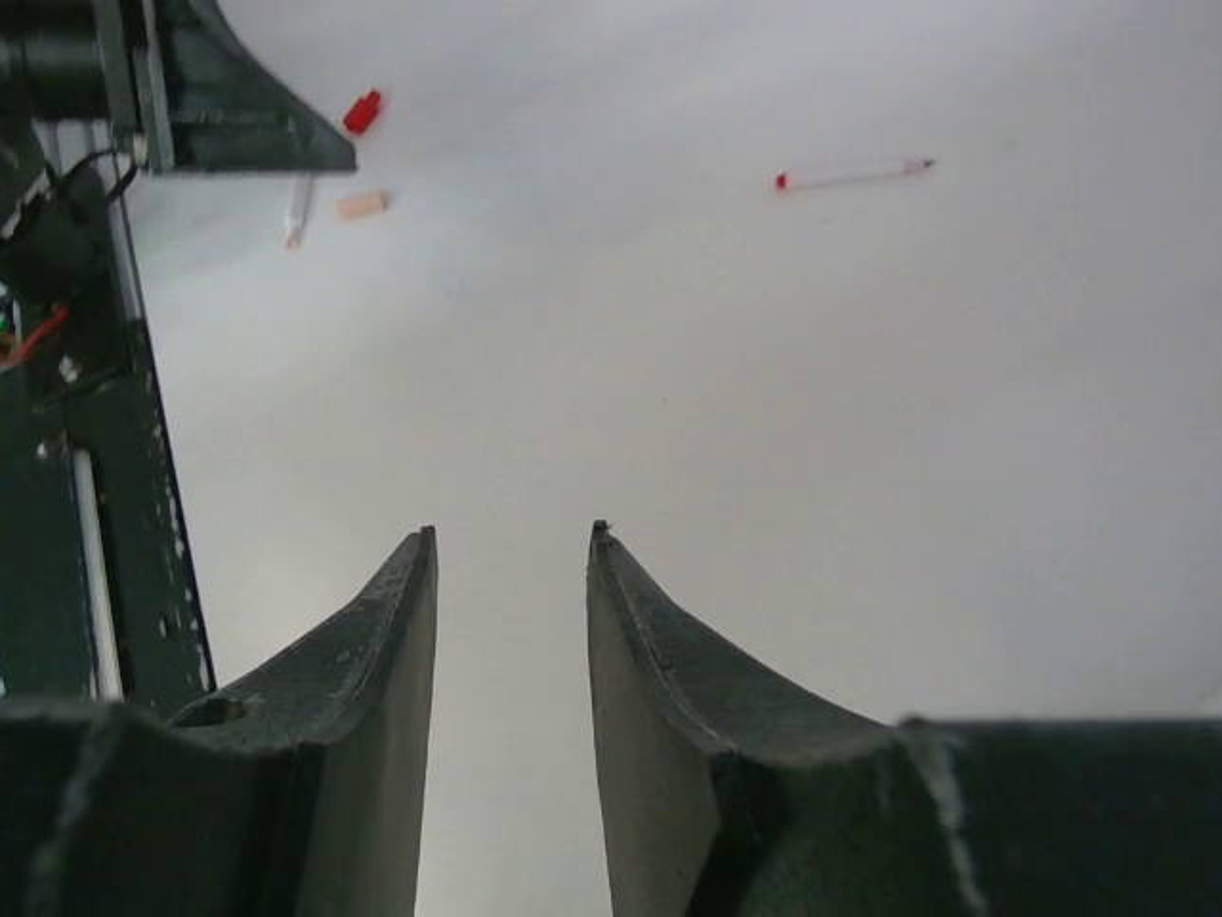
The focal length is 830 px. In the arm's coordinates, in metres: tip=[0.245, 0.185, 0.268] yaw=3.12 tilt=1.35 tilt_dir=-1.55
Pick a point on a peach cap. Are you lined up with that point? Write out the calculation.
Peach cap: pixel (363, 203)
Where the gripper would land if it went straight down: (630, 736)
Error right in the picture ≈ -0.154 m
Error up in the picture ≈ 0.339 m
Picture right, in the arm's axes = (cos(yaw), sin(yaw)) = (cos(3.12), sin(3.12)) = (-1.000, 0.022)
Picture up, in the arm's axes = (-sin(yaw), cos(yaw)) = (-0.022, -1.000)
Move = error right × picture right + error up × picture up = -0.154 × (-1.000, 0.022) + 0.339 × (-0.022, -1.000) = (0.147, -0.342) m
Goal = tip + move = (0.245, 0.185) + (0.147, -0.342) = (0.392, -0.157) m
Distance to move = √(0.147² + (-0.342)²) = 0.372 m
Lined up (within 0.02 m)? 0.372 ≥ 0.02, so no
